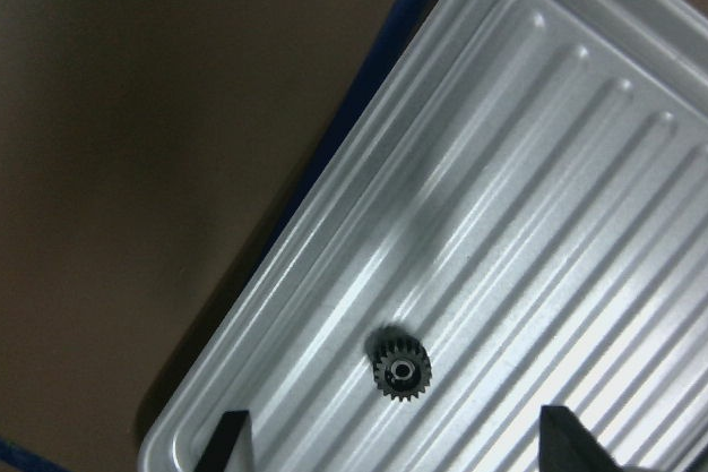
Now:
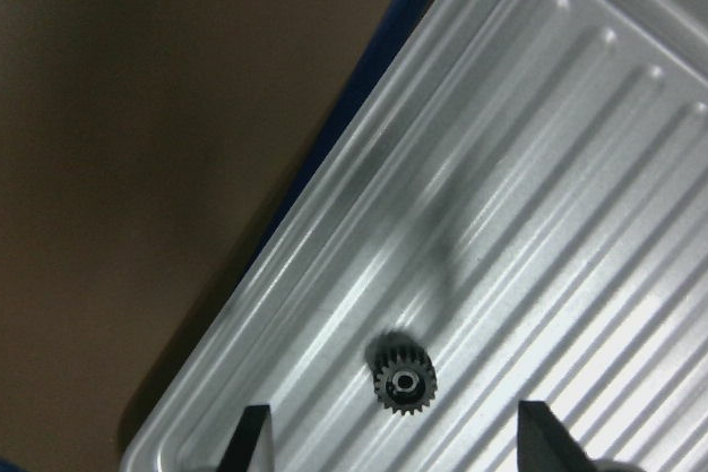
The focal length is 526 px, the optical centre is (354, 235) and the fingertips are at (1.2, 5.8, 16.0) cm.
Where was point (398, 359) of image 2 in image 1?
[396, 350]
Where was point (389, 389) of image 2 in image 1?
[387, 377]
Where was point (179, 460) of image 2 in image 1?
[193, 448]
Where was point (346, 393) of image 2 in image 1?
[348, 382]
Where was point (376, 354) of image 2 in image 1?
[375, 346]
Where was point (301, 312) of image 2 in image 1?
[305, 308]
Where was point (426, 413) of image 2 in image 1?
[422, 400]
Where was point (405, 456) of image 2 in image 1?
[403, 440]
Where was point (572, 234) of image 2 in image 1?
[553, 233]
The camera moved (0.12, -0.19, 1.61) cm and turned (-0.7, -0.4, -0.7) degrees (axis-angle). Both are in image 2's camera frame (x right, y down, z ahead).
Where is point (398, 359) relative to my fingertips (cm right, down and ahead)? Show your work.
Same point in image 1: (396, 350)
Lens distortion: small
Without the rotation = (396, 350) rotated by (0.7, 0.4, 0.7) degrees = (398, 344)
Shift in y = 344 − 359 = -15 px
Pixels from centre = 344 − 235 = 109 px
Depth = (focal length × move down − pixels from centre × move ahead) / shift = (526 × (-0.19) − 109 × 1.61) / (-15) = (-99.94 − 175.49) / (-15) = -275.43 / (-15) = 18.4 cm
Right of the camera = (x − centre x) × depth / focal length = (398 − 354) × 18.4 / 526 = 1.5 cm
Down from the camera = (y − centre y) × depth / focal length = (359 − 235) × 18.4 / 526 = 4.3 cm
From the fingertips = (right, down, depth) − fingertips = (1.5, 4.3, 18.4) − (1.2, 5.8, 16.0) = (0.3, -1.5, 2.4) cm
Would the fingertips close on that exact spot? no
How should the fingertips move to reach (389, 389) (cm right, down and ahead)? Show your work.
Same point in image 1: (387, 377)
Lens distortion: small
Without the rotation = (387, 377) rotated by (0.7, 0.4, 0.7) degrees = (389, 371)
Shift in y = 371 − 389 = -18 px
Pixels from centre = 371 − 235 = 136 px
Depth = (focal length × move down − pixels from centre × move ahead) / shift = (526 × (-0.19) − 136 × 1.61) / (-18) = (-99.94 − 218.96) / (-18) = -318.9 / (-18) = 17.7 cm
Right of the camera = (x − centre x) × depth / focal length = (389 − 354) × 17.7 / 526 = 1.2 cm
Down from the camera = (y − centre y) × depth / focal length = (389 − 235) × 17.7 / 526 = 5.2 cm
From the fingertips = (right, down, depth) − fingertips = (1.2, 5.2, 17.7) − (1.2, 5.8, 16.0) = (0.0, -0.6, 1.7) cm
Would the fingertips close on that exact spot? no
